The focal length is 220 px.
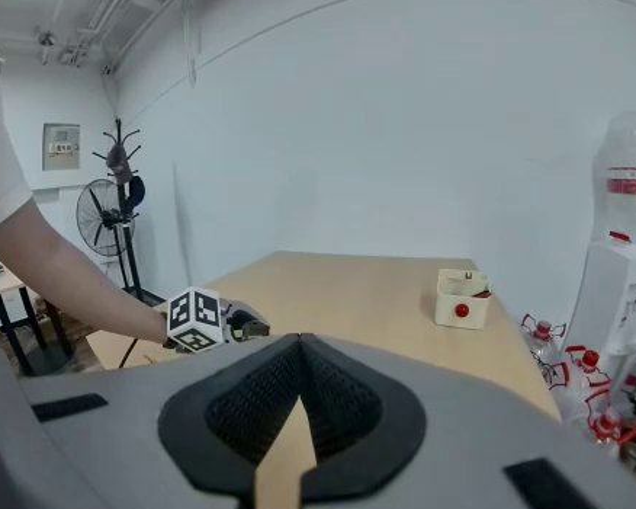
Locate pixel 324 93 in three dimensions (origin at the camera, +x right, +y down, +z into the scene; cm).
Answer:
(4.5, -80.4, 93.5)

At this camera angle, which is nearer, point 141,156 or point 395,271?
point 395,271

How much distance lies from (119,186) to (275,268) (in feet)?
4.250

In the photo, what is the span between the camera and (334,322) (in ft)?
1.834

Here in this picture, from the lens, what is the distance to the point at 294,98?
999mm

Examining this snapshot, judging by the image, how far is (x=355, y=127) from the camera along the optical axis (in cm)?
93.5

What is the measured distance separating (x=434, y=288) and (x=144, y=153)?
2.617 metres

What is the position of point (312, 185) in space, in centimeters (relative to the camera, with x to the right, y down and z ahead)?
(-2.4, -35.9, 110.5)

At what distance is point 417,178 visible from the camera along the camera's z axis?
0.902 meters

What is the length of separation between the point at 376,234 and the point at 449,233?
0.333 meters

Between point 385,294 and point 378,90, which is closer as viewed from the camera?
point 385,294

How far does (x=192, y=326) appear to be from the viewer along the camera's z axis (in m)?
0.288

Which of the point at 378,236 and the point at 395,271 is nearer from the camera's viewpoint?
the point at 395,271

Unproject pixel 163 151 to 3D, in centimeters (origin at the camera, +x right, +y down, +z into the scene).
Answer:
(-138.2, -88.8, 155.4)

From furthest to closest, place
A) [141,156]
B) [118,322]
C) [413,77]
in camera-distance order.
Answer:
[141,156] > [413,77] > [118,322]

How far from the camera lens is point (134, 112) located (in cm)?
164.0

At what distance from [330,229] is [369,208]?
0.230 m

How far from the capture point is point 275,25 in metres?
0.890

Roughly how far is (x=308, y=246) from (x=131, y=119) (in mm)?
2540

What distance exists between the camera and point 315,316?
592 mm

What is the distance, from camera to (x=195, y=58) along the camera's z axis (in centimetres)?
116.6

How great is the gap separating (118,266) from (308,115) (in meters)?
2.966

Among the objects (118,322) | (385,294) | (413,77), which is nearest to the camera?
(118,322)
